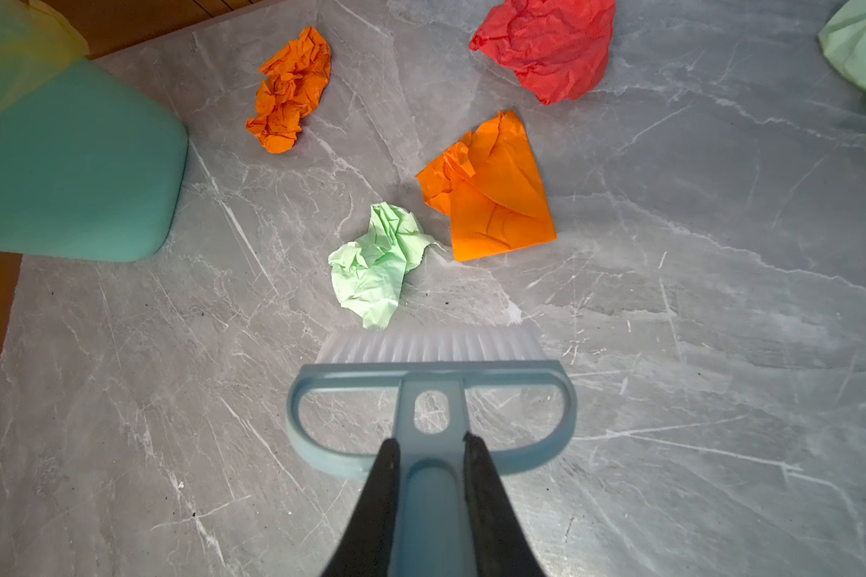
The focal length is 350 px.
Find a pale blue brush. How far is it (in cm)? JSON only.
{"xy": [431, 349], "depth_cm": 13.7}
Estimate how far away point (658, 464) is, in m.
0.219
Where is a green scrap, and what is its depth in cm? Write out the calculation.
Position in the image: (378, 262)
Opposite edges: (344, 307), (416, 221)
Size in the image = √((416 − 344)² + (307 − 221)²) = 112 px
Actual size ≈ 9.0 cm
Depth = focal length × actual size ÷ size in the image = 350 × 9.0 ÷ 112 = 28.1 cm
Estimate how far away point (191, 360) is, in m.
0.371
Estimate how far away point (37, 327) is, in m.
0.481
